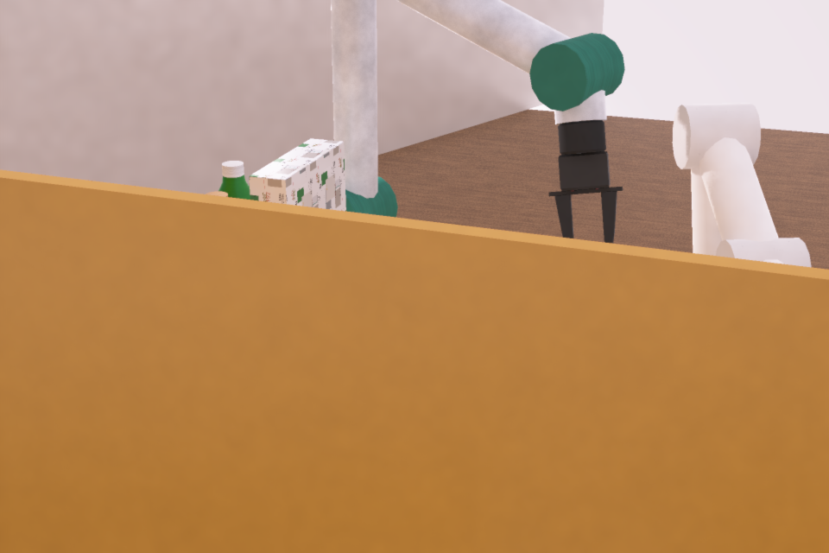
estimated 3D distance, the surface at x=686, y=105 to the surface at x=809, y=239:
9.7 ft
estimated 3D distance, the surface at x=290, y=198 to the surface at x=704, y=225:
1.8 ft
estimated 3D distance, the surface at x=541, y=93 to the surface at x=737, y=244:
1.1 ft
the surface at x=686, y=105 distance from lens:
4.9 ft
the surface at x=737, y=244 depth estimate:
4.5 ft
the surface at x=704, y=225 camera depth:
4.9 ft
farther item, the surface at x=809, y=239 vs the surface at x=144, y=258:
The surface at x=809, y=239
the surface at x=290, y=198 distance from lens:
4.8 ft
